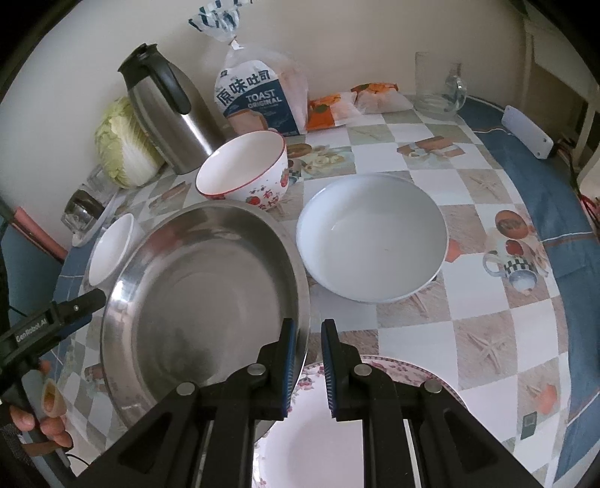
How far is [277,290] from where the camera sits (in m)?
0.178

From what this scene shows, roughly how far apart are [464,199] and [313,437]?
0.279m

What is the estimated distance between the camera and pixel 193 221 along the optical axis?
215mm

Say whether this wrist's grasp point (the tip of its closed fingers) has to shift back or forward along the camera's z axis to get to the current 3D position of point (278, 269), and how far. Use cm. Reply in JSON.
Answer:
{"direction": "forward", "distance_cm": 5.0}

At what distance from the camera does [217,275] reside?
20.6cm

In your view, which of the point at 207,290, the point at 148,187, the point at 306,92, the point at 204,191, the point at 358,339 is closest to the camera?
the point at 358,339

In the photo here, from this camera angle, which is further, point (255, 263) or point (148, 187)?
point (148, 187)

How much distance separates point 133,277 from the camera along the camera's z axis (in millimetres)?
210

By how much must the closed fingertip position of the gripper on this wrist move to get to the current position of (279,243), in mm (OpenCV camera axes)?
(-19, -52, 39)

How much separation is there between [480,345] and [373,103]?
377mm

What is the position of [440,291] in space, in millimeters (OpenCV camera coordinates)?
(119, 23, 176)

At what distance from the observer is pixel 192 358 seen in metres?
0.175

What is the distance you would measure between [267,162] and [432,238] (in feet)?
0.712

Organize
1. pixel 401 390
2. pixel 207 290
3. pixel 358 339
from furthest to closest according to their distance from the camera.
pixel 207 290 → pixel 358 339 → pixel 401 390

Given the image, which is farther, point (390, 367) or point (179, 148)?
point (179, 148)

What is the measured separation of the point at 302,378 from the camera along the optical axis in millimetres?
149

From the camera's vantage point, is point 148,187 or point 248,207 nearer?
point 248,207

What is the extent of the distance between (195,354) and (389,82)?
0.550 meters

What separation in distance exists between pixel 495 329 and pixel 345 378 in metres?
0.168

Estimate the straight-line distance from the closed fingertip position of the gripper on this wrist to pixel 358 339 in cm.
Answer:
6.9

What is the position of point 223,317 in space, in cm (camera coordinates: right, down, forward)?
(-6.9, 4.5, 18.6)

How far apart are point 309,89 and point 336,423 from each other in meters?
0.532

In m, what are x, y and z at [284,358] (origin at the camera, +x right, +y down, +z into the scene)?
(-0.008, 0.038, 0.087)

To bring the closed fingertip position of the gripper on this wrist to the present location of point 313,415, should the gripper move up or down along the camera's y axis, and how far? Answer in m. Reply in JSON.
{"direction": "down", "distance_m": 0.080}

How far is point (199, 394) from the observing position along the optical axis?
67 millimetres

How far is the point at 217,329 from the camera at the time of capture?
0.598 feet

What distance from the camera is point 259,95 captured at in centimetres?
26.6
